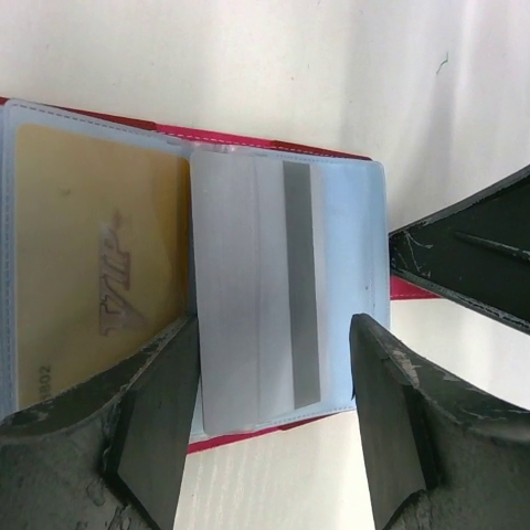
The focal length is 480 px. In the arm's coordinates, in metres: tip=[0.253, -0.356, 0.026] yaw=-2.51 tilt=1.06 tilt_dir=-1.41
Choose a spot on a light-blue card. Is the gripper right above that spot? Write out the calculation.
Light-blue card: at (256, 287)
Going straight down, the gripper lands at: (263, 324)
Offset right in the image ≈ -0.002 m
Offset up in the image ≈ 0.013 m
Image right, in the arm's axes = (cos(yaw), sin(yaw)) = (cos(-2.51), sin(-2.51)) = (-0.807, -0.590)
Image up, in the arm's axes = (-sin(yaw), cos(yaw)) = (0.590, -0.807)
Move = offset right × image right + offset up × image up = -0.002 × (-0.807, -0.590) + 0.013 × (0.590, -0.807) = (0.009, -0.009) m
Goal = tip + move = (0.253, -0.356) + (0.009, -0.009) = (0.262, -0.365) m
Distance to move = √(0.009² + (-0.009)²) = 0.013 m
Lined up (within 0.02 m)? 0.013 < 0.02, so yes
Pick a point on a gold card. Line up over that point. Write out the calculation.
Gold card: at (91, 276)
Going straight down, the gripper lands at: (263, 324)
Offset right in the image ≈ -0.053 m
Offset up in the image ≈ 0.016 m
Image right, in the arm's axes = (cos(yaw), sin(yaw)) = (cos(-2.51), sin(-2.51)) = (-0.807, -0.590)
Image up, in the arm's axes = (-sin(yaw), cos(yaw)) = (0.590, -0.807)
Move = offset right × image right + offset up × image up = -0.053 × (-0.807, -0.590) + 0.016 × (0.590, -0.807) = (0.052, 0.018) m
Goal = tip + move = (0.253, -0.356) + (0.052, 0.018) = (0.305, -0.338) m
Distance to move = √(0.052² + 0.018²) = 0.055 m
Lined up to begin with (within 0.02 m)? 0.055 ≥ 0.02, so no
